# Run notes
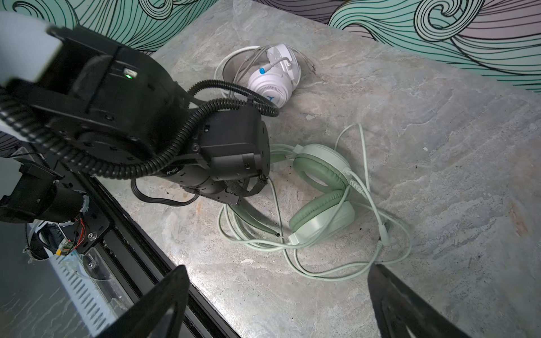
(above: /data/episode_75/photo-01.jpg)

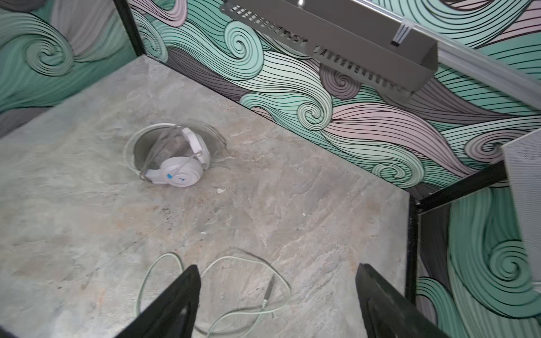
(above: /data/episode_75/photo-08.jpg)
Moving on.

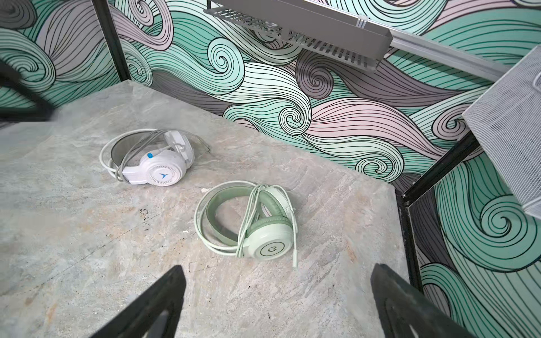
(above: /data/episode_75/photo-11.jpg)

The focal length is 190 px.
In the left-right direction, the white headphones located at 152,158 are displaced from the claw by 28.0 centimetres to the left.
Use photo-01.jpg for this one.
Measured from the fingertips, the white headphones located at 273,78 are 36.8 centimetres away.
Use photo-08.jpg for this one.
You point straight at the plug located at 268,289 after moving 1.9 centimetres to the left and 35.6 centimetres down.
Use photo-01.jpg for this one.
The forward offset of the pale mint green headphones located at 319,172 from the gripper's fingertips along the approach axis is 21.8 centimetres.
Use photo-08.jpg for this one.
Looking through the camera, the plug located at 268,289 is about 44.7 centimetres away.
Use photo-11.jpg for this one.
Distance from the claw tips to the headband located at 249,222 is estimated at 31.6 centimetres.
